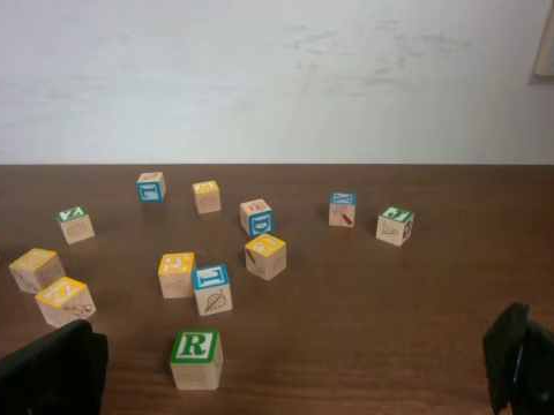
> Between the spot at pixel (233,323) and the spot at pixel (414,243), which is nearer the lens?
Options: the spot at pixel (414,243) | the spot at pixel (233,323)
the spot at pixel (233,323)
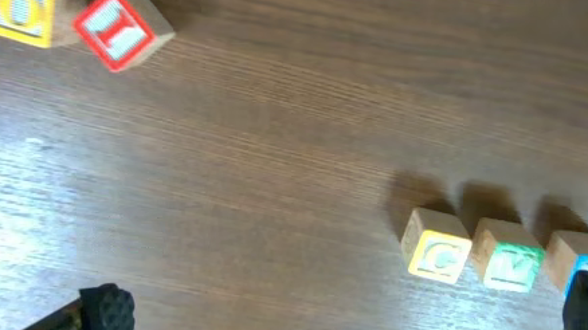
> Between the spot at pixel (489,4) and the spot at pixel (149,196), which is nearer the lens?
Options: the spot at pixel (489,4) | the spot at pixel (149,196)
the spot at pixel (489,4)
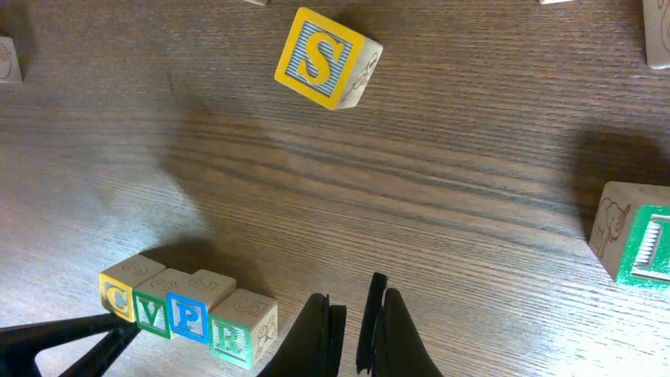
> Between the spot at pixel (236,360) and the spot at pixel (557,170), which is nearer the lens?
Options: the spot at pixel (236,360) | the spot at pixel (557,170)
the spot at pixel (557,170)
